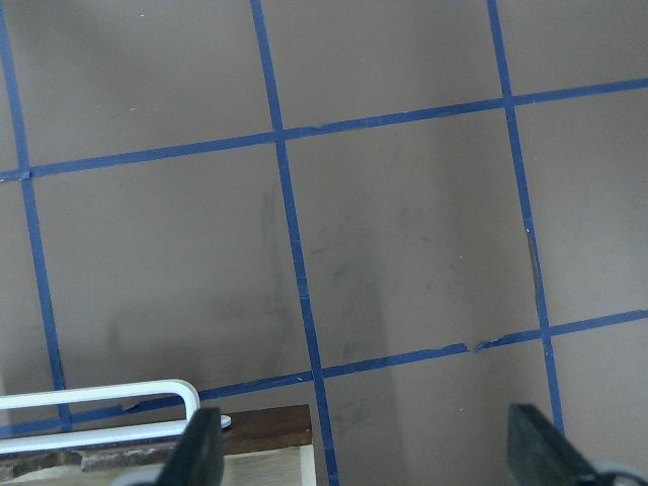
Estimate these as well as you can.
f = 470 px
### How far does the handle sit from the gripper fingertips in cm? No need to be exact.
About 22 cm.

